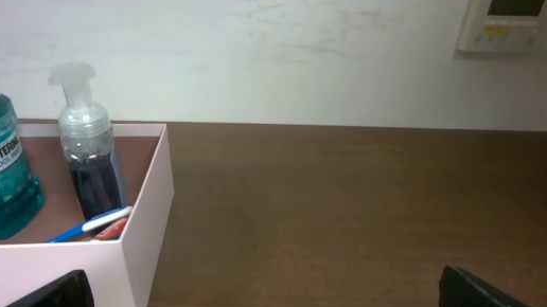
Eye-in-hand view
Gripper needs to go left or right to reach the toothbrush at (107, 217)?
left
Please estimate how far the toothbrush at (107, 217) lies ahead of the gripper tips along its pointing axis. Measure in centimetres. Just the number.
20.8
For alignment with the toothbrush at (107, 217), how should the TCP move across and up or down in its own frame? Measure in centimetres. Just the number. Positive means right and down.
-14.6, 11.5
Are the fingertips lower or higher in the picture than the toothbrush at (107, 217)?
lower
